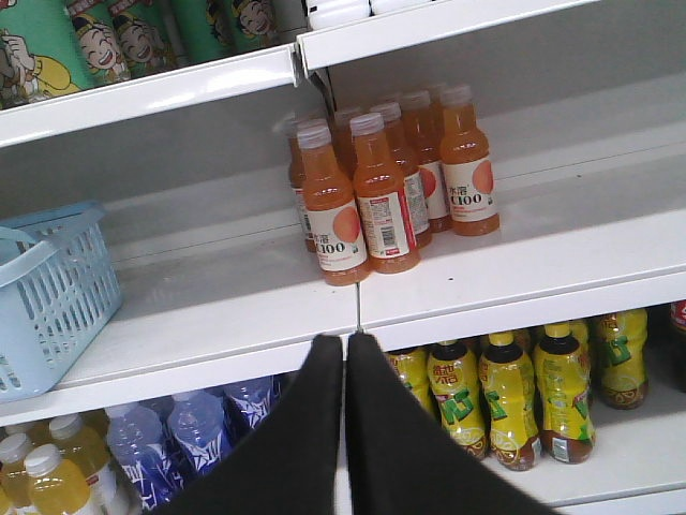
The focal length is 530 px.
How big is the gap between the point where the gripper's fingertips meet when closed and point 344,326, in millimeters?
468

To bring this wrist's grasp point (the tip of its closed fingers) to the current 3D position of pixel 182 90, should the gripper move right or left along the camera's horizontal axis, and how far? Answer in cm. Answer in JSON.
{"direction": "left", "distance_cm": 14.1}

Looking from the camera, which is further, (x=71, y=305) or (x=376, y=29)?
(x=71, y=305)

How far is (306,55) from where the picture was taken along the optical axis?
46.1 centimetres

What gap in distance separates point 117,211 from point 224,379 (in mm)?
441

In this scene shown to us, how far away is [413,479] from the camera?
65mm

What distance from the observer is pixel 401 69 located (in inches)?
31.78

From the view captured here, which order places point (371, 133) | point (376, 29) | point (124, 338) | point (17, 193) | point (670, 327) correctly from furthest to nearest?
point (17, 193)
point (670, 327)
point (124, 338)
point (371, 133)
point (376, 29)

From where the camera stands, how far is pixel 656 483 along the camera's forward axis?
2.132ft

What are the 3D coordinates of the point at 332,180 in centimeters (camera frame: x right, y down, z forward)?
(-1.1, -7.4, 63.5)

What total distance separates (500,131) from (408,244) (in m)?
0.293

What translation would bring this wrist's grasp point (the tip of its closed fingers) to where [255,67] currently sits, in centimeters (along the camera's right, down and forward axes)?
(-7.6, -18.3, 34.6)

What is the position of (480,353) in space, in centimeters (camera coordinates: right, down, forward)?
(18.4, 14.8, 70.6)

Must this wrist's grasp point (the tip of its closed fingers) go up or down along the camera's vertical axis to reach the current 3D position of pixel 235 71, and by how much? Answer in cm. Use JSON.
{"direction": "up", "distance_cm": 18.0}

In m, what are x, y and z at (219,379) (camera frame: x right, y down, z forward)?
(-0.135, 0.151, 0.587)

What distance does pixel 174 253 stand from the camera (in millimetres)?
905

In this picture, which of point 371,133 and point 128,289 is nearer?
point 371,133

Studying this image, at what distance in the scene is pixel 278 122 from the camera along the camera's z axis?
83.6cm

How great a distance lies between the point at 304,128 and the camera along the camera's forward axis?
0.632 metres

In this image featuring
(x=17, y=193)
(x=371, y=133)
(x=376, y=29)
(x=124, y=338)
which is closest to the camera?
(x=376, y=29)

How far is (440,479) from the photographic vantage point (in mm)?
66

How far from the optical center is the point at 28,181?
0.877m

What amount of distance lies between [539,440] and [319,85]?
587 millimetres

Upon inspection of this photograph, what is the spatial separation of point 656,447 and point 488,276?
34.4cm

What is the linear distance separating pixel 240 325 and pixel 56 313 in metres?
0.207

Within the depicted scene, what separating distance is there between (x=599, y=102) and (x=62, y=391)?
32.42 inches

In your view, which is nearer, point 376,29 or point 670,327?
point 376,29
